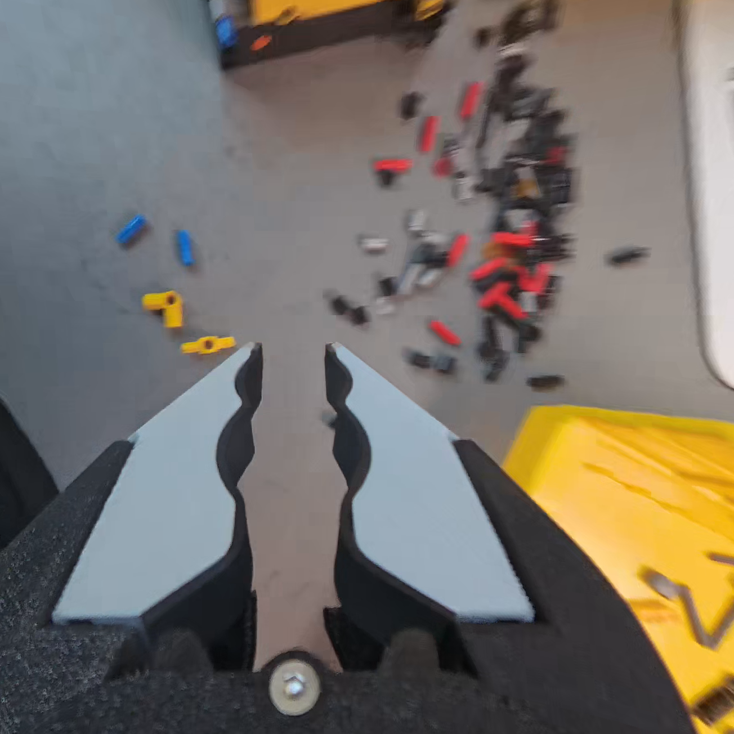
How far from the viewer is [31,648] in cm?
5.1

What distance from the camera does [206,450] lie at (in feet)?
0.284

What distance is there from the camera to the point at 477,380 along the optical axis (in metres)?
0.238

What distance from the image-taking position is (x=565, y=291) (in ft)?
0.816

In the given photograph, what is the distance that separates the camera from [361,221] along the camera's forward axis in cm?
22.6

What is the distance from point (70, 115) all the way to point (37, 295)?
83mm

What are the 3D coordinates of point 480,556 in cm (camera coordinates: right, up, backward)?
(1.7, -3.0, -7.3)

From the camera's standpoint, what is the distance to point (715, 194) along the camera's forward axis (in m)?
0.262

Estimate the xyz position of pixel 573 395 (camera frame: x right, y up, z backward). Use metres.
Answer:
(0.101, -0.016, -0.249)

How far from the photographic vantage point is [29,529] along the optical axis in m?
0.066

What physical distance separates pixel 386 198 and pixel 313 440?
0.122 metres

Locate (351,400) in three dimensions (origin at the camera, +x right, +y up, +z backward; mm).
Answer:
(-5, -8, -107)

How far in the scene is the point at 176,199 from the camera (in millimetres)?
206

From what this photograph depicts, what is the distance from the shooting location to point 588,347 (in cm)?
25.1
